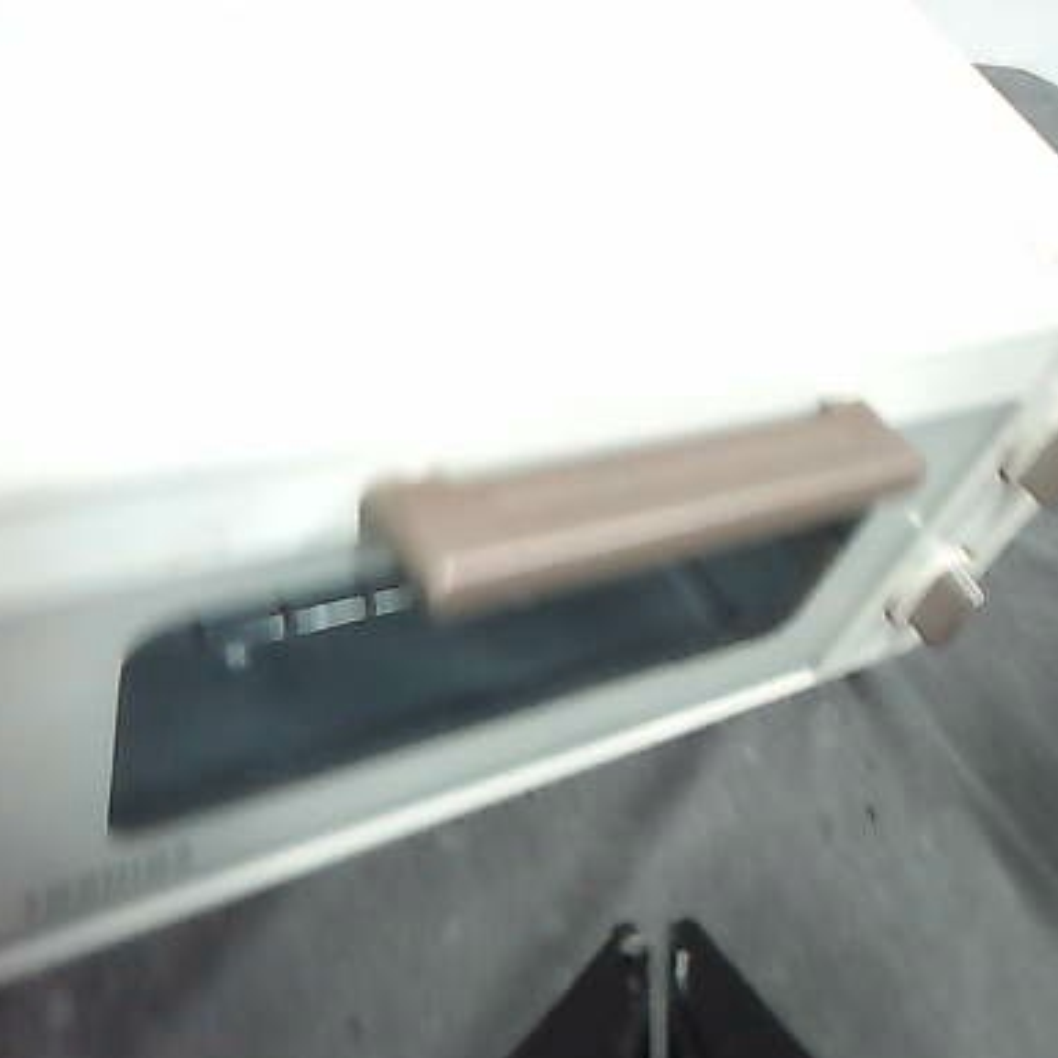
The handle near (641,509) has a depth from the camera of 255 millimetres.
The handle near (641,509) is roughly 26 millimetres across.
